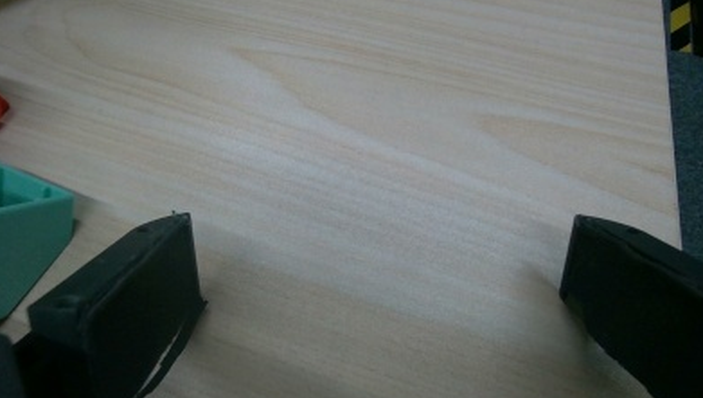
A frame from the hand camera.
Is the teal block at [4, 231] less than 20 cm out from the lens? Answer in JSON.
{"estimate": true}
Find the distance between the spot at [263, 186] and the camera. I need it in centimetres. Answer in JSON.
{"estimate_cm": 11.2}
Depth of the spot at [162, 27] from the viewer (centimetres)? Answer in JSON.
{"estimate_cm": 14.3}
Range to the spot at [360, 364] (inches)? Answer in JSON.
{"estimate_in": 3.5}
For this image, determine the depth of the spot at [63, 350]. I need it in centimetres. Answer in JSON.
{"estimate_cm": 5.2}
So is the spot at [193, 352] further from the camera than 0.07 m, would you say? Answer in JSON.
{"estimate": true}
